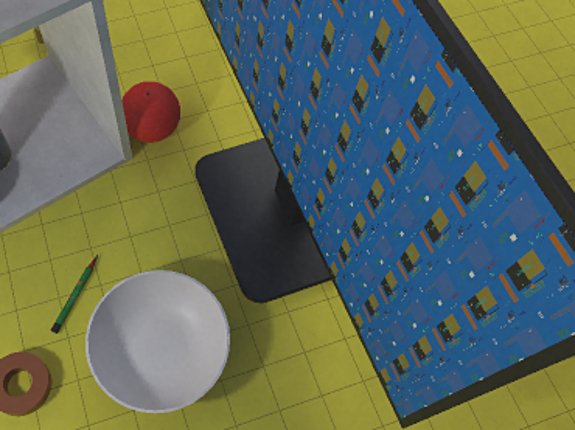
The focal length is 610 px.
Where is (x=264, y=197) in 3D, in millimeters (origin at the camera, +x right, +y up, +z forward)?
(-30, 23, 805)

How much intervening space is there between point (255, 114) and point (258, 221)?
138mm

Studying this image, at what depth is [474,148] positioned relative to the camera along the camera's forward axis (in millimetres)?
365

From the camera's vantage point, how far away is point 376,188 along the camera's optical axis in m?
0.500

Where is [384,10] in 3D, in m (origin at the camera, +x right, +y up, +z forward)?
(0.062, 0.133, 0.406)

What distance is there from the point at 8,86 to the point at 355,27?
0.589m

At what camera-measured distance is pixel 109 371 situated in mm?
671

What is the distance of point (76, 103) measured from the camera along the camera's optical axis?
0.832 meters

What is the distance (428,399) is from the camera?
0.537m

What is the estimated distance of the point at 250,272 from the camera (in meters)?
0.757

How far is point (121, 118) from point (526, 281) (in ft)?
1.703

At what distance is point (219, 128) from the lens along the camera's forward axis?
0.857m

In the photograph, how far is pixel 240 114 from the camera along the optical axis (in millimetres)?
871

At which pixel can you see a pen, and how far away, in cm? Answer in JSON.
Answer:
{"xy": [73, 297], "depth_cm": 71.3}
